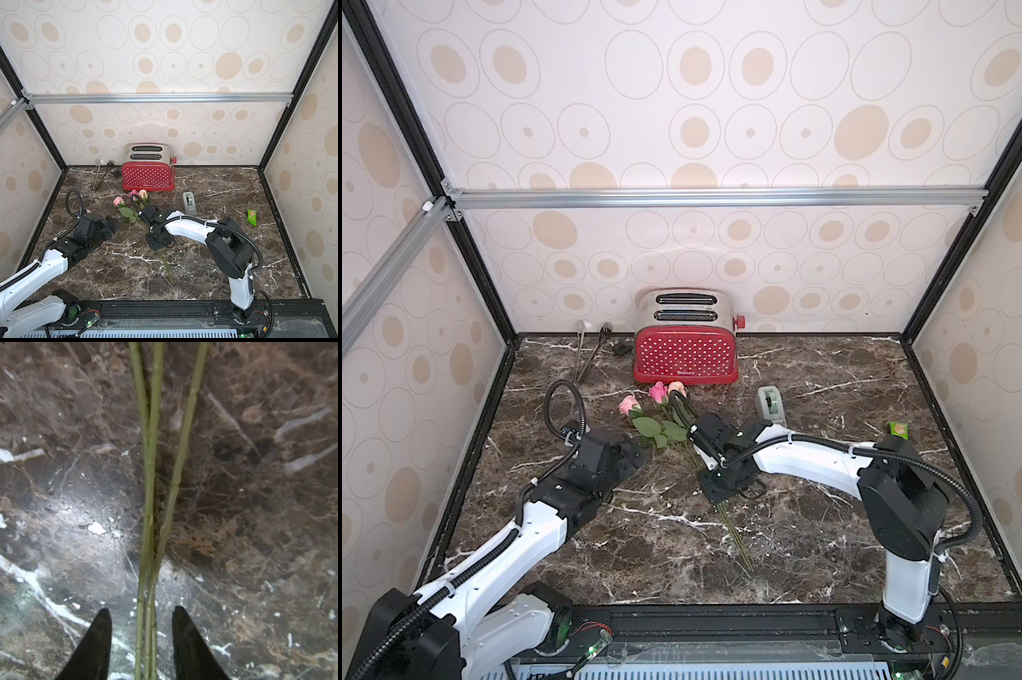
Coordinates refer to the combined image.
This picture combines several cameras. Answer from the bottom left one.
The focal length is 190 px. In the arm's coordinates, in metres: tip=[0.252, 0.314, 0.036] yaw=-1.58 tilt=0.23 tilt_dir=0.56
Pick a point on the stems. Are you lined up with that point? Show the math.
Stems: at (150, 459)
Going straight down, the gripper lands at: (147, 584)
Error right in the image ≈ 0.001 m
Error up in the image ≈ 0.071 m
Image right, in the arm's axes = (cos(yaw), sin(yaw)) = (cos(-1.58), sin(-1.58)) = (-0.009, -1.000)
Image up, in the arm's axes = (-sin(yaw), cos(yaw)) = (1.000, -0.009)
Move = error right · image right + error up · image up = 0.001 · (-0.009, -1.000) + 0.071 · (1.000, -0.009) = (0.071, -0.002) m
New position = tip + move = (0.252, 0.314) + (0.071, -0.002) = (0.323, 0.312) m
Length of the move = √(0.071² + (-0.002)²) = 0.071 m
Lined up (within 0.02 m)? 0.071 ≥ 0.02, so no
